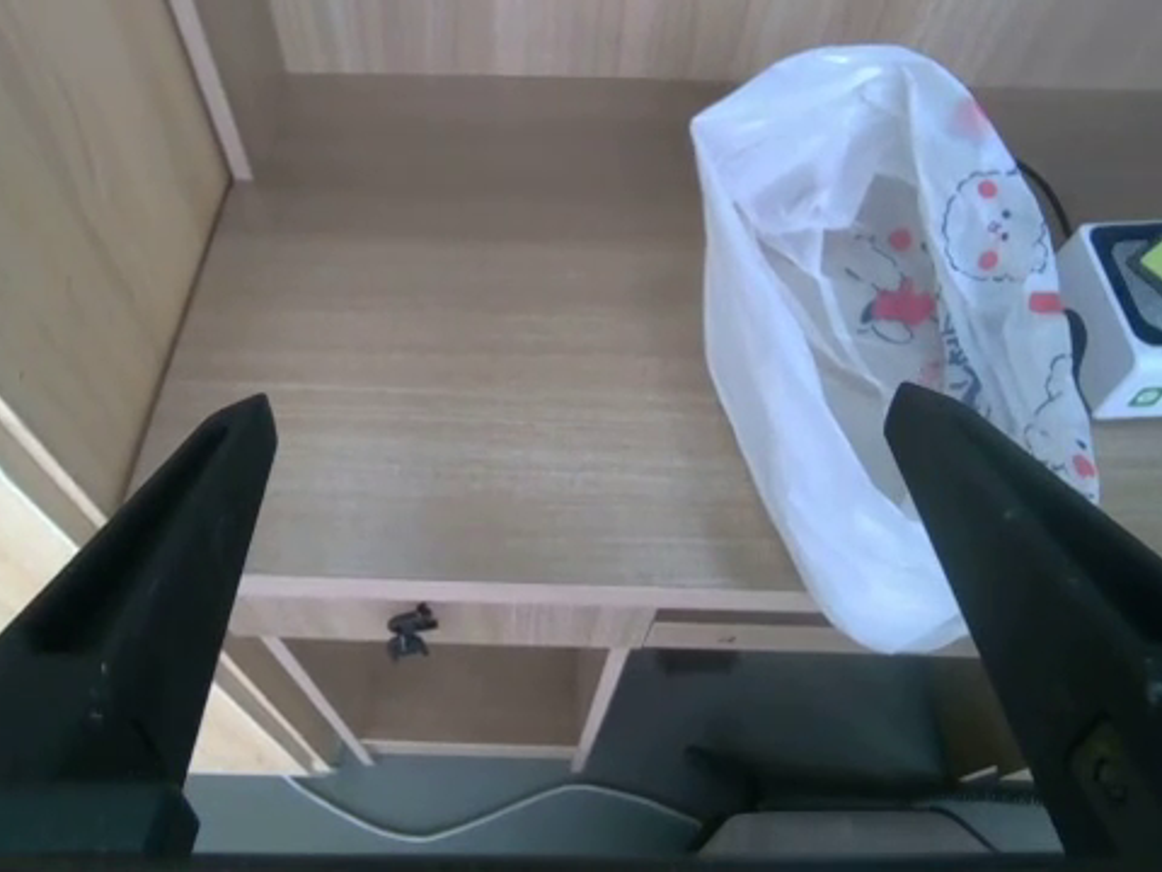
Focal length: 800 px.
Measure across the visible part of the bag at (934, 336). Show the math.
True span ~ 18.5 cm
Opposite edges: (715, 383), (1060, 310)
Span in pixels = sqrt((1060 - 715)**2 + (383 - 310)**2) = 353 px
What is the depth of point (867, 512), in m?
0.348
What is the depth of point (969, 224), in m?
0.468
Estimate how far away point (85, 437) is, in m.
0.418
